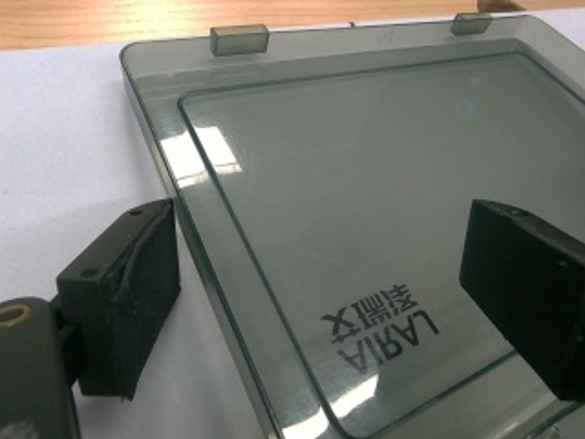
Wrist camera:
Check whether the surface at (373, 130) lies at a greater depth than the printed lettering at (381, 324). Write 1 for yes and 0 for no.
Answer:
1
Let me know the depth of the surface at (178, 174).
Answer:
0.117 m.
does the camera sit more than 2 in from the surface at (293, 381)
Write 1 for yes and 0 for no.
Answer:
1
